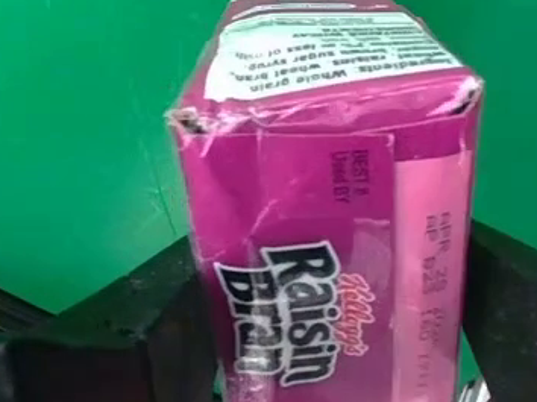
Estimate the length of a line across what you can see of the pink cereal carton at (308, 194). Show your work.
Real size ~ 4.2 cm
Opposite edges: (187, 194), (471, 194)
Size in the image = 471 - 187 = 284 px
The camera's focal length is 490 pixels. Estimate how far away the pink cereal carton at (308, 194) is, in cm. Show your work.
Distance = focal length * real size / size in the image = 490 * 4.2 / 284 = 7.2 cm
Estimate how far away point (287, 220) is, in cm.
7.2
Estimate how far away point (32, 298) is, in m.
0.247
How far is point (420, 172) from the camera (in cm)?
7.1
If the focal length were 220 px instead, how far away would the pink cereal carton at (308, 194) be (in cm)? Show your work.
Distance = focal length * real size / size in the image = 220 * 4.2 / 284 = 3.3 cm
